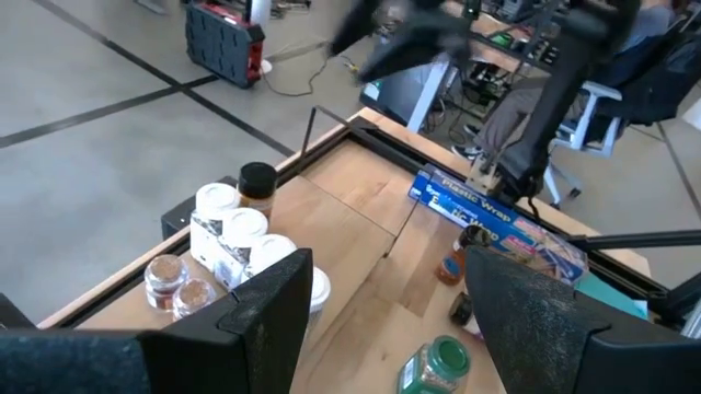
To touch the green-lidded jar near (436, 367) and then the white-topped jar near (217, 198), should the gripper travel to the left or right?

left

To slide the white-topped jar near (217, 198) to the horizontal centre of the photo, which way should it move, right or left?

right

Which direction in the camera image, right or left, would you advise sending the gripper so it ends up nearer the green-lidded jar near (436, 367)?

right

